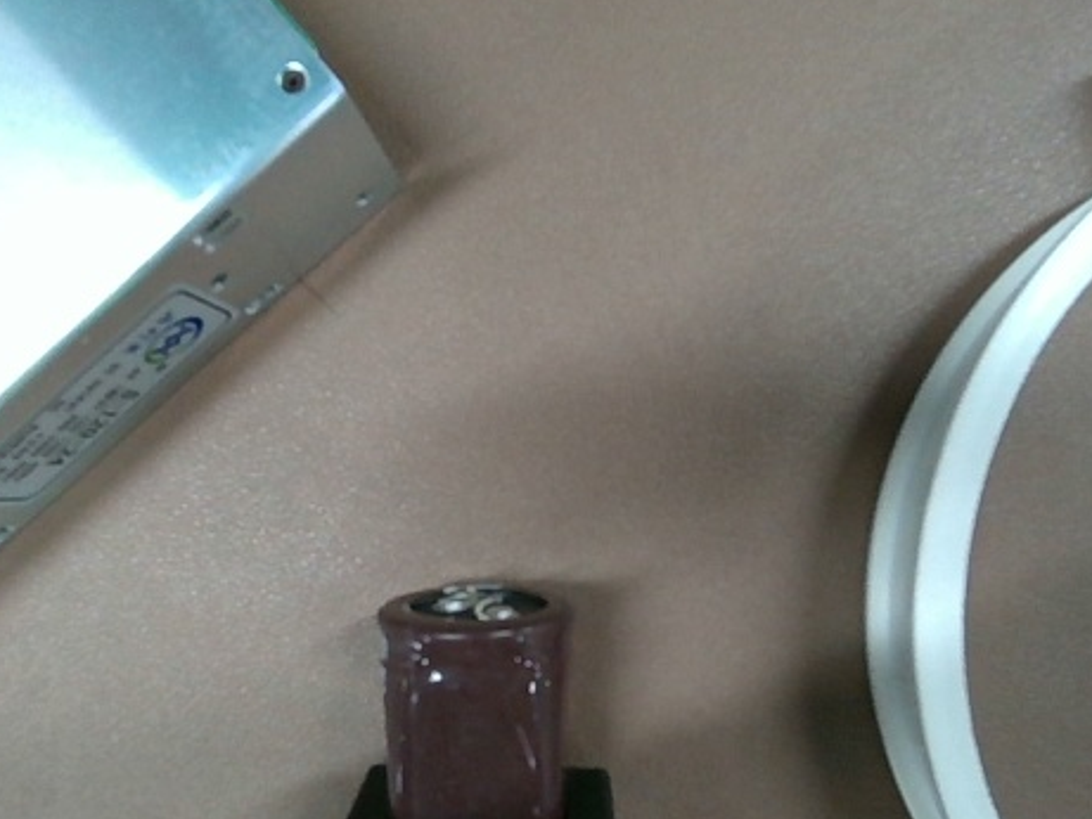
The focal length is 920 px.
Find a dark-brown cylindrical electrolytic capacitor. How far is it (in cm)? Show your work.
Pixel: (474, 663)
Edge pixels: (392, 807), (562, 807)
Apparent size = 562 - 392 = 170 px
True size ~ 2.5 cm
Depth = focal length * true size / apparent size = 920 * 2.5 / 170 = 13.5 cm
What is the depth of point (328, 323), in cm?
16.0
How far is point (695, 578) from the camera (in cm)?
15.8
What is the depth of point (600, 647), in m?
0.16
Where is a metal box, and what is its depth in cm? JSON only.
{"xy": [69, 152], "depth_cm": 12.2}
